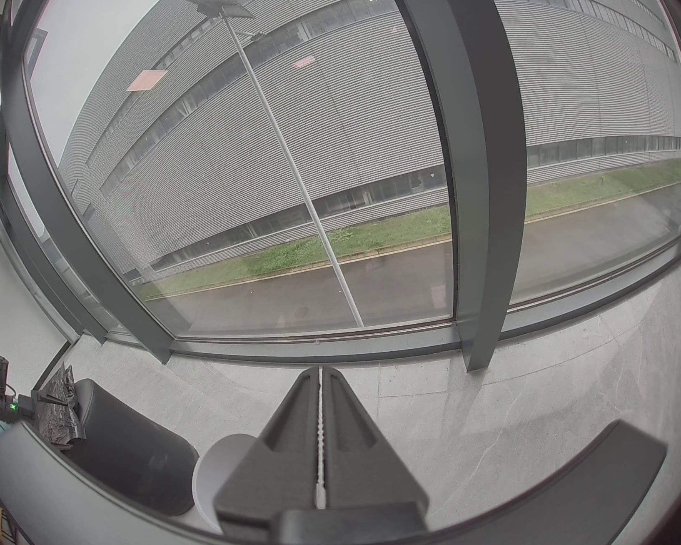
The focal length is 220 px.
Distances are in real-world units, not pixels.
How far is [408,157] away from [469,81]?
0.20 m

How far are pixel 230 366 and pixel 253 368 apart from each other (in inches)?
4.81

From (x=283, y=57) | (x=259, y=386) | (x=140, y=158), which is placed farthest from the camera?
(x=259, y=386)

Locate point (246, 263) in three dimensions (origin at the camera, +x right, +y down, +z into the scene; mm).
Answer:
(-280, -23, 600)

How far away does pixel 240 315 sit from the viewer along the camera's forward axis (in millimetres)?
762

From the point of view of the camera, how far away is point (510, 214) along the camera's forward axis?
27.2 cm

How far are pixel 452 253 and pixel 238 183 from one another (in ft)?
1.81

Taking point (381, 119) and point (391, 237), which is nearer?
point (381, 119)

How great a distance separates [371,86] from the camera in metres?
0.31

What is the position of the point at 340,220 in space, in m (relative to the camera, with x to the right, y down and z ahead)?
(0.000, -0.120, 0.491)

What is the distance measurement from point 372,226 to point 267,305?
17.61 inches

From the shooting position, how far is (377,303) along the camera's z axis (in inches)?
25.57

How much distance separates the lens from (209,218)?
509 millimetres

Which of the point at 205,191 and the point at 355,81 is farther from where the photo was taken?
the point at 205,191

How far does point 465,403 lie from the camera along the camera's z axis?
48.6cm

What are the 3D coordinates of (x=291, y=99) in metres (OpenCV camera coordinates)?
(-0.088, -0.333, 0.330)

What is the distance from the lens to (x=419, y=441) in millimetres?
460

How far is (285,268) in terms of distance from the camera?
596 mm

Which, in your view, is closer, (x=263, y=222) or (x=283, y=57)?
(x=283, y=57)

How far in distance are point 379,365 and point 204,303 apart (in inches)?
27.05

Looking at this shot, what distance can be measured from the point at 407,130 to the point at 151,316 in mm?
1303

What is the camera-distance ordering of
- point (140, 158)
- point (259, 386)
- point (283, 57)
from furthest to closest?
point (259, 386) > point (140, 158) > point (283, 57)

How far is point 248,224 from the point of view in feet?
1.69
